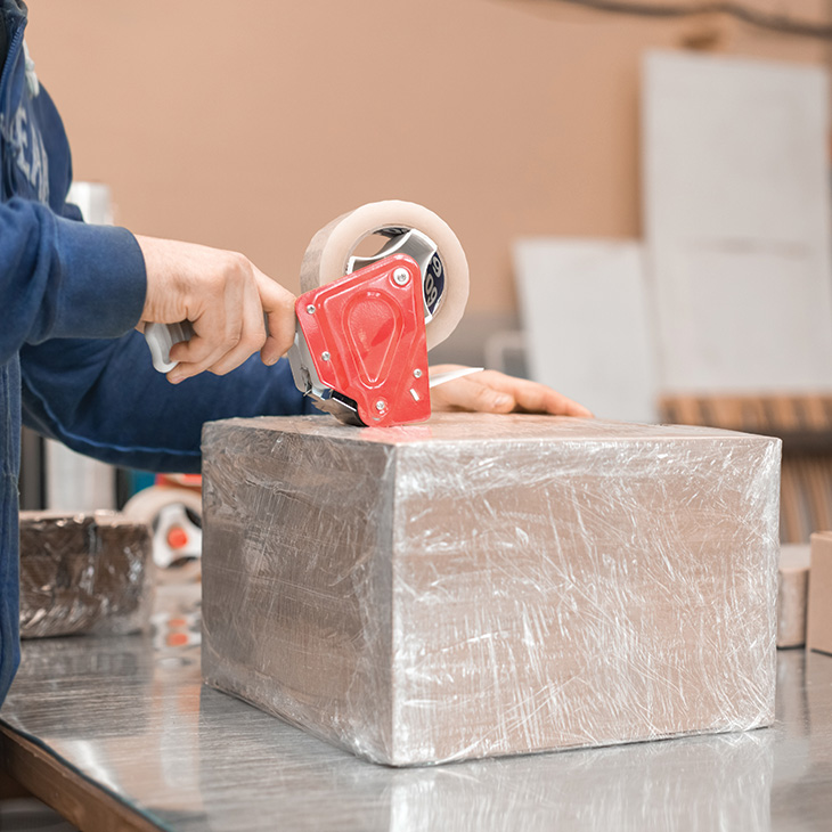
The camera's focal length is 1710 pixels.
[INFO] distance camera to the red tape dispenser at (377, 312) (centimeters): 131.2
